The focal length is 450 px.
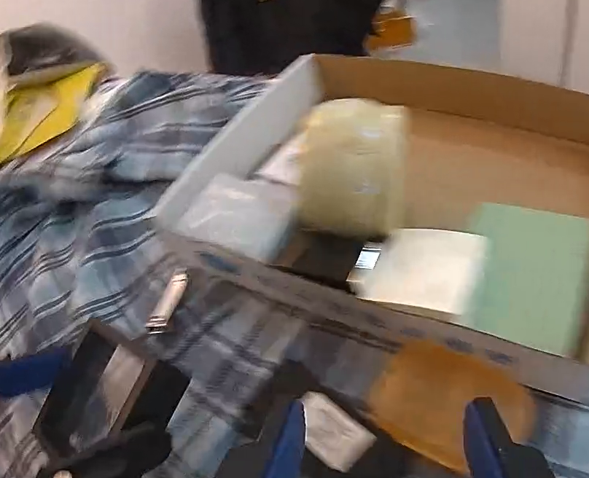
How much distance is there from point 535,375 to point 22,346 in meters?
0.309

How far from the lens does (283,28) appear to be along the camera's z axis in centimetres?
133.8

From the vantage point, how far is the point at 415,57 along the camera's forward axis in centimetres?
195.7

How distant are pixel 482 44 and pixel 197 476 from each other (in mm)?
2302

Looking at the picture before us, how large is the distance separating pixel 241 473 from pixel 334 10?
1428 mm

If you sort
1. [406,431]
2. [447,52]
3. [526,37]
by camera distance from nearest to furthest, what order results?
[406,431] < [526,37] < [447,52]

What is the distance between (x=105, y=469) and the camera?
130 millimetres

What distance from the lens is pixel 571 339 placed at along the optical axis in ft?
0.532

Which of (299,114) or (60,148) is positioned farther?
(60,148)

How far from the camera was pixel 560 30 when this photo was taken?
47.97 inches

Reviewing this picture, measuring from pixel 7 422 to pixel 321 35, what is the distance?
137.4cm

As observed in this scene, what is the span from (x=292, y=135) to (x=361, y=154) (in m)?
0.141

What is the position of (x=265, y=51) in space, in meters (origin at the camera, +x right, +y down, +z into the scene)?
(-0.118, -0.642, 1.445)

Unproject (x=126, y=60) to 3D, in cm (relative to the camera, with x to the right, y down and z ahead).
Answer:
(-71.8, -74.1, 167.0)

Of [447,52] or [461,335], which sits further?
[447,52]

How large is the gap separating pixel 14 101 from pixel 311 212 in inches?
19.94

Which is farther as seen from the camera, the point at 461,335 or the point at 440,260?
the point at 440,260

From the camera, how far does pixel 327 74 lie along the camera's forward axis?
1.092ft

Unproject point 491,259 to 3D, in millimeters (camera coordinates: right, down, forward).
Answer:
(98, 9, 208)

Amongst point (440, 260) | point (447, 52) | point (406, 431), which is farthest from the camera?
point (447, 52)

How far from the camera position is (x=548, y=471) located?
72 mm

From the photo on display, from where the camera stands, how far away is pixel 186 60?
1906 millimetres

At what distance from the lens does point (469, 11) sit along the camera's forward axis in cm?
233.6
